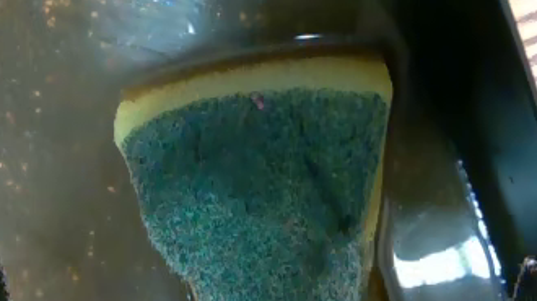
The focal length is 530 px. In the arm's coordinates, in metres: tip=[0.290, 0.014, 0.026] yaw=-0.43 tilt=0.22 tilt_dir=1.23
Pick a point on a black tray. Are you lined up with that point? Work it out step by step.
Black tray: pixel (443, 10)
Going straight down, the gripper lands at: (258, 275)
Offset right in the image ≈ 0.039 m
Offset up in the image ≈ 0.047 m
Image right, in the arm's axes = (cos(yaw), sin(yaw)) = (cos(-0.43), sin(-0.43)) = (0.909, -0.417)
Image up, in the arm's axes = (-sin(yaw), cos(yaw)) = (0.417, 0.909)
Move = offset right × image right + offset up × image up = 0.039 × (0.909, -0.417) + 0.047 × (0.417, 0.909) = (0.055, 0.026) m
New position = tip + move = (0.290, 0.014) + (0.055, 0.026) = (0.345, 0.040) m
Distance to move = √(0.055² + 0.026²) = 0.061 m
Lined up (within 0.02 m)? 0.061 ≥ 0.02, so no
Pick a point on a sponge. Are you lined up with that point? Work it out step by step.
Sponge: pixel (264, 189)
Going straight down, the gripper lands at: (258, 275)
Offset right in the image ≈ 0.000 m
Offset up in the image ≈ 0.017 m
Image right, in the arm's axes = (cos(yaw), sin(yaw)) = (cos(-0.43), sin(-0.43)) = (0.909, -0.417)
Image up, in the arm's axes = (-sin(yaw), cos(yaw)) = (0.417, 0.909)
Move = offset right × image right + offset up × image up = 0.000 × (0.909, -0.417) + 0.017 × (0.417, 0.909) = (0.007, 0.015) m
New position = tip + move = (0.290, 0.014) + (0.007, 0.015) = (0.297, 0.029) m
Distance to move = √(0.007² + 0.015²) = 0.017 m
Lined up (within 0.02 m)? 0.017 < 0.02, so yes
